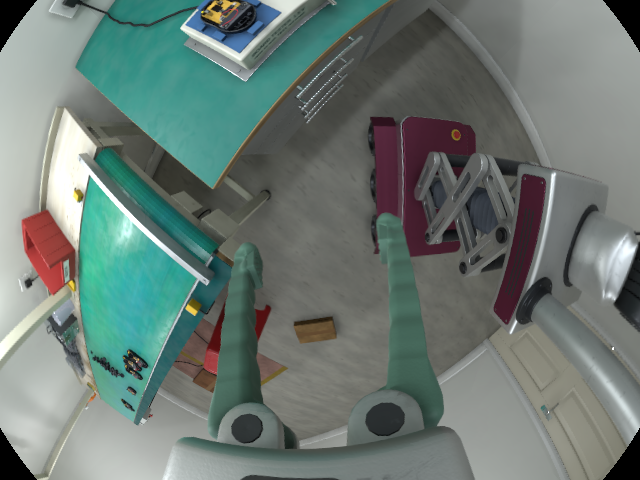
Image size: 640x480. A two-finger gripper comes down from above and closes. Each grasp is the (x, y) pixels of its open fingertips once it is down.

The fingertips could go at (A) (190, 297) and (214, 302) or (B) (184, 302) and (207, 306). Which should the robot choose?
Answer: B

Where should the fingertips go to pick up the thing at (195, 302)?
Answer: [[182, 302], [209, 305]]

